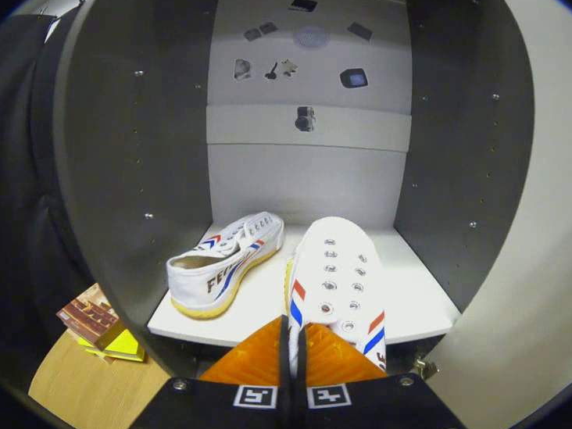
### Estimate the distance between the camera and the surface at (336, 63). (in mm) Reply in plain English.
From the viewpoint of this photo, the surface at (336, 63) is 343 millimeters away.

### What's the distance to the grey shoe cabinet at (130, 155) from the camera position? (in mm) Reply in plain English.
The distance from the camera to the grey shoe cabinet at (130, 155) is 202 millimeters.

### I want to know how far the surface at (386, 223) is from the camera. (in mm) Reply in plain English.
Judging by eye, the surface at (386, 223) is 459 millimeters from the camera.

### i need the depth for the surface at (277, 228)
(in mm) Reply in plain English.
The camera depth at the surface at (277, 228) is 361 millimeters.

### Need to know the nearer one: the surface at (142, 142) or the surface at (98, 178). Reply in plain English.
Comparing the surface at (142, 142) with the surface at (98, 178), the nearer to the camera is the surface at (98, 178).

